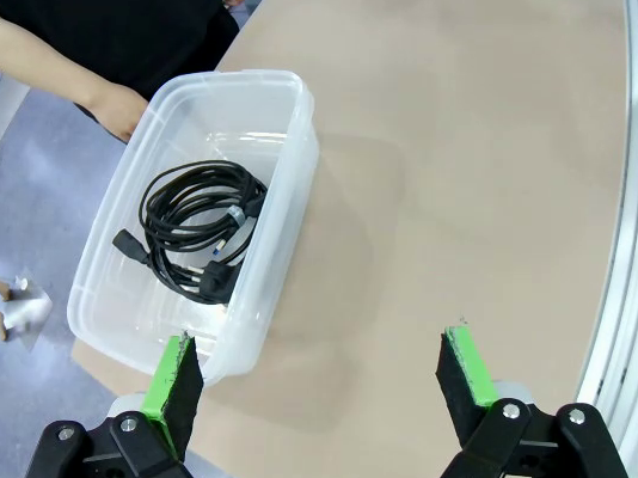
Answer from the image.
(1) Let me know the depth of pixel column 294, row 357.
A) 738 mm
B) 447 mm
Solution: B) 447 mm
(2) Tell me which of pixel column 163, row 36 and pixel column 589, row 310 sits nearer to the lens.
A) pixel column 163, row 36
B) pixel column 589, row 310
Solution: B) pixel column 589, row 310
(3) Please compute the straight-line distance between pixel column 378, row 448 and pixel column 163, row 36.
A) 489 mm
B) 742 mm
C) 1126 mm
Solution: B) 742 mm
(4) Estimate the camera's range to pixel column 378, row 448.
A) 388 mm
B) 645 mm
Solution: A) 388 mm
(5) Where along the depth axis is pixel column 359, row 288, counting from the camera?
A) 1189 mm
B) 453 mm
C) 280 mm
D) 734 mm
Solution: B) 453 mm
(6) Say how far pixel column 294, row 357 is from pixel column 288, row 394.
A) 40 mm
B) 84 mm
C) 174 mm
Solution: A) 40 mm
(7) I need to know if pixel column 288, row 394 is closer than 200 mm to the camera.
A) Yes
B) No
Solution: B) No
